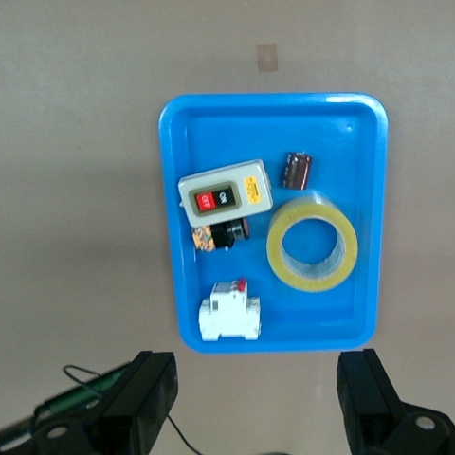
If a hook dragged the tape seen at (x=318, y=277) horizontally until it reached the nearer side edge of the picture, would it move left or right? right
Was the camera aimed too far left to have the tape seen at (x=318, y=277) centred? yes
